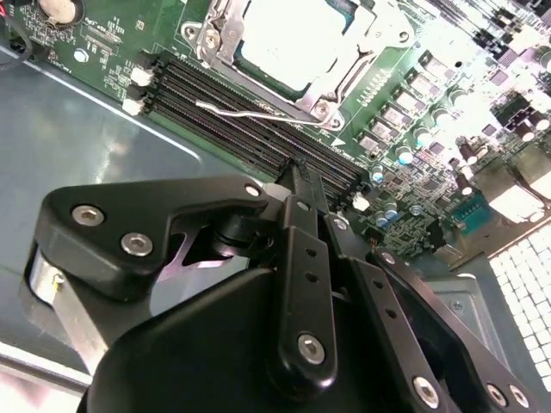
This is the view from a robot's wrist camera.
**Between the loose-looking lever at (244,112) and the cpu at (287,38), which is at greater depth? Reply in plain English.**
My answer is the loose-looking lever.

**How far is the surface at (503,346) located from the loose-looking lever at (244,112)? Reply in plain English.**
About 18.6 cm.

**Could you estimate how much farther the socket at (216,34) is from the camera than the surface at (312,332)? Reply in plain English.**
I'd say 10.6 cm.

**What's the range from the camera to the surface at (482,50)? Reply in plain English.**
I'd say 16.7 cm.

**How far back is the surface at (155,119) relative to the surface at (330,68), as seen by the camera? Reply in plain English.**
By about 4.0 cm.

